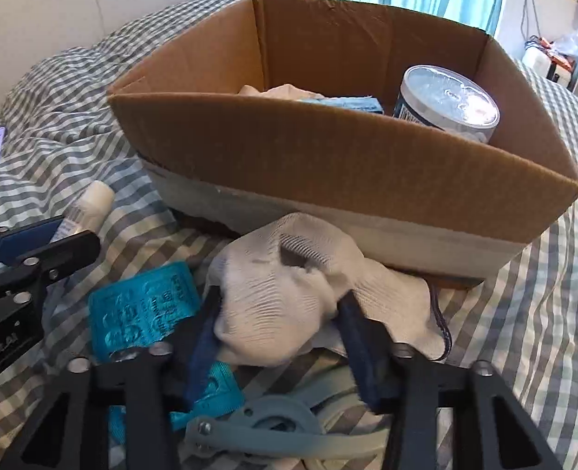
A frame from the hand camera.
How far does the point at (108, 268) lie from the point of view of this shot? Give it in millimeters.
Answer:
approximately 163mm
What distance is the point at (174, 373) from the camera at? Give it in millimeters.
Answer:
approximately 70mm
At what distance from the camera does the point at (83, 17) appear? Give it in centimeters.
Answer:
approximately 35.7cm
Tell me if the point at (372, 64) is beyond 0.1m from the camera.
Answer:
yes
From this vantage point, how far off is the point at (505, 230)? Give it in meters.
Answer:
approximately 0.100m
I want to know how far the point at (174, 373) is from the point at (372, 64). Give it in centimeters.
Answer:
approximately 26.7cm
